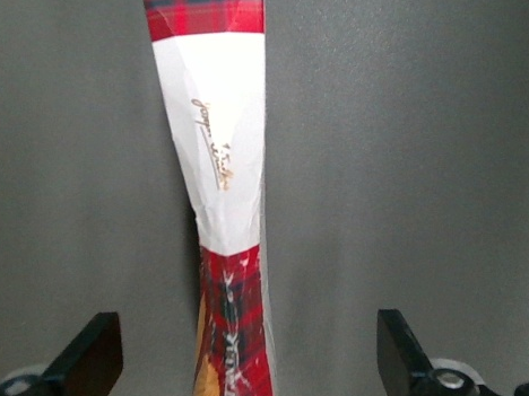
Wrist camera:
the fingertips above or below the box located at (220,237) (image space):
below
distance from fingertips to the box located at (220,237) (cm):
3.7
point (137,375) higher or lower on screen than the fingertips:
lower
